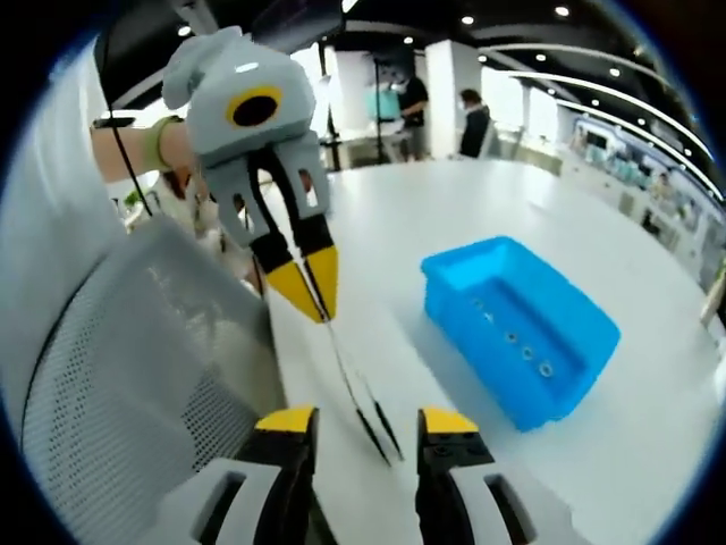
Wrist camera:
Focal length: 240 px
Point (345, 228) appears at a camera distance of 0.380 m.
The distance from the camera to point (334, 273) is 0.162 m.
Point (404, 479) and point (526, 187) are 0.745 m apart.
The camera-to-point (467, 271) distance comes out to 0.236 m.
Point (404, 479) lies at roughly 0.122 m from the camera.
